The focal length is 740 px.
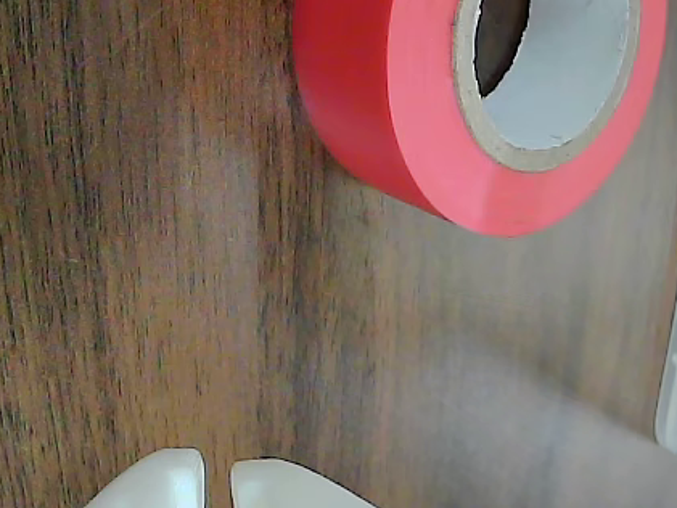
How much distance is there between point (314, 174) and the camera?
163 mm

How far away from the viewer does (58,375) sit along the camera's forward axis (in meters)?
0.144

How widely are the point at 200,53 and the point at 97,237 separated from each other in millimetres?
42

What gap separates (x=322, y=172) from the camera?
16.4 cm

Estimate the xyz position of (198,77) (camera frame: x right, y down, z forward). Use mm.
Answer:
(-28, -35, 141)

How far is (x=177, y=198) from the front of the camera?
0.483ft

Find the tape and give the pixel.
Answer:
(433, 60)

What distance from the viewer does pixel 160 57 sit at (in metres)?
0.135

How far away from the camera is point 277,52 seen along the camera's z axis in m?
0.148

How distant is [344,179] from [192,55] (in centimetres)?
4.8

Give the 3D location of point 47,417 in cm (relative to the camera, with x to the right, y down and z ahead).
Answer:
(-6.3, 3.6, 14.6)

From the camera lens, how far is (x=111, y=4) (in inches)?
4.95

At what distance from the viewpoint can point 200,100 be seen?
143 millimetres
